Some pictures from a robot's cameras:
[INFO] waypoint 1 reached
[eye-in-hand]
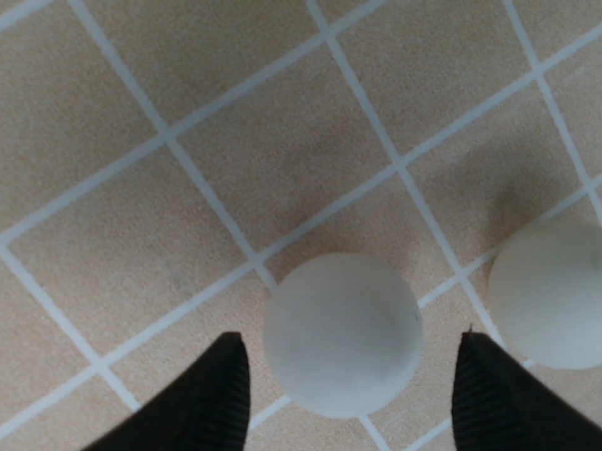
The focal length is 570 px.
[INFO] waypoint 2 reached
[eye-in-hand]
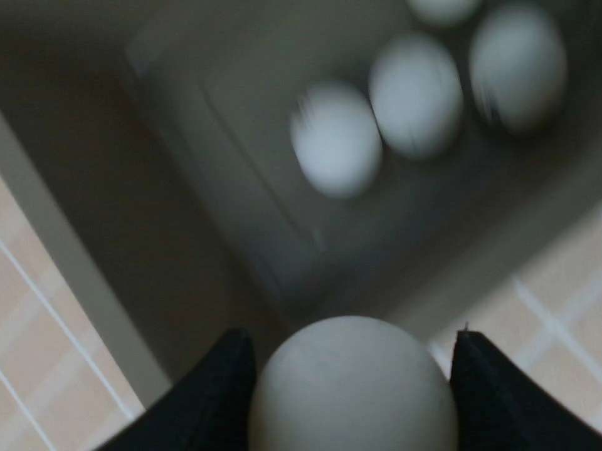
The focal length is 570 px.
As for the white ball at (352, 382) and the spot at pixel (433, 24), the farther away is the spot at pixel (433, 24).
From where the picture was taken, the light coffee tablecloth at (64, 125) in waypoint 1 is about 13.8 cm away.
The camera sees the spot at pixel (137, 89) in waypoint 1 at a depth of 13.9 cm.
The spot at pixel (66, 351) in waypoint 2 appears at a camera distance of 31.2 cm.
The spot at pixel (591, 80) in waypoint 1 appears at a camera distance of 15.9 cm.
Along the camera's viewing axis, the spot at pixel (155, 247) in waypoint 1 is 14.6 cm out.
